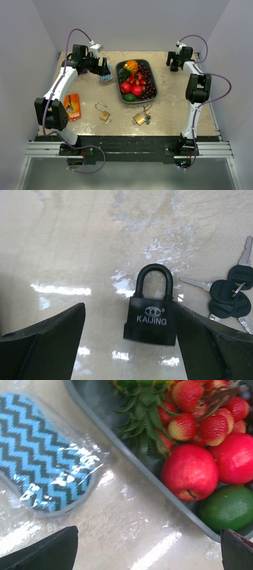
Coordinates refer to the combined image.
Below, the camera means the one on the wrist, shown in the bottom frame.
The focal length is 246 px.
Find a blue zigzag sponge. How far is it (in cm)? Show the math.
Position in the image: (25, 450)
Edge pixels: (5, 480), (52, 426)
Size in the image = sqrt((52 - 5)^2 + (480 - 426)^2) = 72 px
Physical size: about 7.9 cm
Distance = focal length * physical size / size in the image = 246 * 7.9 / 72 = 27.0 cm
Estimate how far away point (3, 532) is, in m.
0.303
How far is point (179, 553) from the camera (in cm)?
37.5
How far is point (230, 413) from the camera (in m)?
0.332
